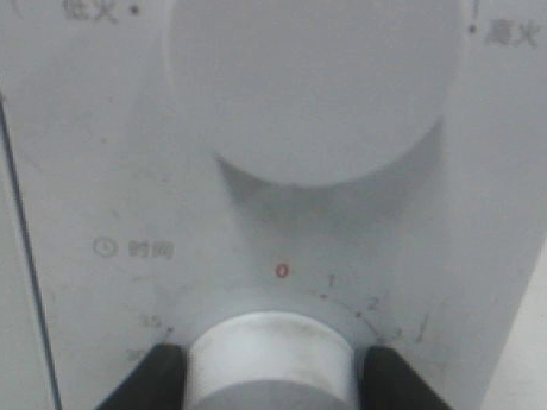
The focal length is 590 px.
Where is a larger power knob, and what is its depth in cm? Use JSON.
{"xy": [307, 68], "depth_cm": 7.3}
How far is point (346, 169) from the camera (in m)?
0.08
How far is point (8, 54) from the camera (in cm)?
8.9
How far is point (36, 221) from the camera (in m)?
0.10
